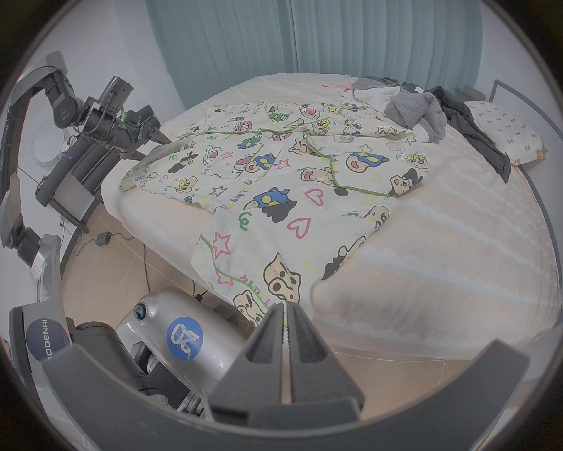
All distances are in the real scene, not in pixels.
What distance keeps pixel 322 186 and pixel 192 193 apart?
0.186 m

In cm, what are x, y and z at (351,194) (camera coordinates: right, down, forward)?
(8.4, -3.7, 17.0)

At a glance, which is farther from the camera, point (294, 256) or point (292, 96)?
point (292, 96)

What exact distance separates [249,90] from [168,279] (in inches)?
39.42

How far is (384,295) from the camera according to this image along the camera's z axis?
115mm

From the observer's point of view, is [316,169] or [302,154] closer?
[316,169]

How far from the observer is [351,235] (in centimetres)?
14.5

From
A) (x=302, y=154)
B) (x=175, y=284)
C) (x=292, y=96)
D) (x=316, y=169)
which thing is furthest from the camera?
(x=175, y=284)

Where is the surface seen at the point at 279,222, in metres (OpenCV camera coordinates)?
(-0.001, -0.003, 0.155)

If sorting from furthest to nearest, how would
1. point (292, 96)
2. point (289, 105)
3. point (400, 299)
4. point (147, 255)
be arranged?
point (147, 255)
point (292, 96)
point (289, 105)
point (400, 299)

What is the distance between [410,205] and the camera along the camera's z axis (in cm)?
15.6

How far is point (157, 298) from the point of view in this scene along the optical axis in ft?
0.977

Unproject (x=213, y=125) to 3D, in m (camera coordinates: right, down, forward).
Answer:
(-0.182, -0.271, 0.346)

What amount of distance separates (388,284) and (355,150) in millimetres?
210

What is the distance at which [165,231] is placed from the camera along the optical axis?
19.1 centimetres

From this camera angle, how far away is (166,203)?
0.216 metres

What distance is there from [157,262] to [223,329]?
63.5cm

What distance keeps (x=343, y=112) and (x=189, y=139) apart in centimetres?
38.0

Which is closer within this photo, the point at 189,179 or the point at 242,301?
the point at 242,301

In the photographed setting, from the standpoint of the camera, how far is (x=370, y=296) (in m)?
0.117

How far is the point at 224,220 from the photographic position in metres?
0.159

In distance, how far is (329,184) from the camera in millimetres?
175

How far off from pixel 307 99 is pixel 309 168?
39.4 cm
